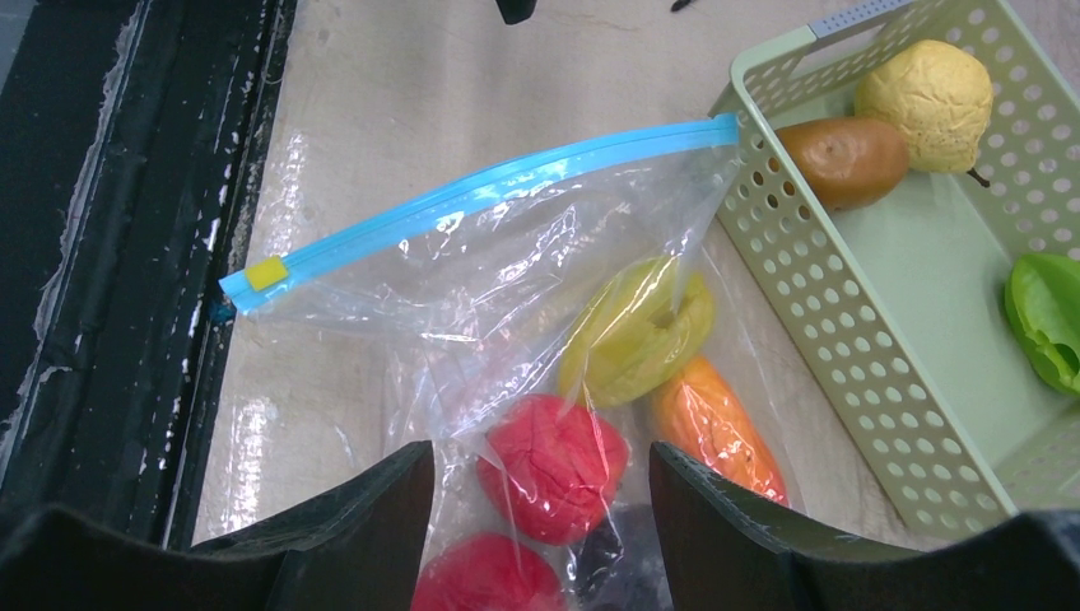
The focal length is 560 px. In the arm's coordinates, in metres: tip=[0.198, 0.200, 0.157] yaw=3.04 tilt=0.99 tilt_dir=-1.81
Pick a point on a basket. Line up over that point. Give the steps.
Basket: pixel (954, 382)
Where the gripper would land: (498, 450)
Error right in the picture ≈ 0.303 m
Error up in the picture ≈ 0.040 m
Picture right, in the arm's axes = (cos(yaw), sin(yaw)) = (cos(3.04), sin(3.04)) = (-0.995, 0.101)
Picture up, in the arm's axes = (-sin(yaw), cos(yaw)) = (-0.101, -0.995)
Move = error right × picture right + error up × picture up = 0.303 × (-0.995, 0.101) + 0.040 × (-0.101, -0.995) = (-0.306, -0.009) m
New position = tip + move = (0.198, 0.200) + (-0.306, -0.009) = (-0.108, 0.191) m
Distance to move = √((-0.306)² + (-0.009)²) = 0.306 m
Lined up before moving (within 0.02 m)? 0.306 ≥ 0.02, so no
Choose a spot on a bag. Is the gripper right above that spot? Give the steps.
Bag: pixel (530, 287)
Where the gripper would land: (498, 450)
Error right in the picture ≈ 0.012 m
Error up in the picture ≈ 0.069 m
Picture right, in the arm's axes = (cos(yaw), sin(yaw)) = (cos(3.04), sin(3.04)) = (-0.995, 0.101)
Picture up, in the arm's axes = (-sin(yaw), cos(yaw)) = (-0.101, -0.995)
Move = error right × picture right + error up × picture up = 0.012 × (-0.995, 0.101) + 0.069 × (-0.101, -0.995) = (-0.019, -0.067) m
New position = tip + move = (0.198, 0.200) + (-0.019, -0.067) = (0.179, 0.133) m
Distance to move = √((-0.019)² + (-0.067)²) = 0.070 m
Lined up (within 0.02 m)? 0.070 ≥ 0.02, so no
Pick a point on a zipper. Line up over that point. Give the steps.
Zipper: pixel (530, 172)
Where the gripper would land: (498, 450)
Error right in the picture ≈ 0.007 m
Error up in the picture ≈ 0.108 m
Picture right, in the arm's axes = (cos(yaw), sin(yaw)) = (cos(3.04), sin(3.04)) = (-0.995, 0.101)
Picture up, in the arm's axes = (-sin(yaw), cos(yaw)) = (-0.101, -0.995)
Move = error right × picture right + error up × picture up = 0.007 × (-0.995, 0.101) + 0.108 × (-0.101, -0.995) = (-0.018, -0.107) m
New position = tip + move = (0.198, 0.200) + (-0.018, -0.107) = (0.180, 0.093) m
Distance to move = √((-0.018)² + (-0.107)²) = 0.109 m
Lined up before moving (within 0.02 m)? 0.109 ≥ 0.02, so no
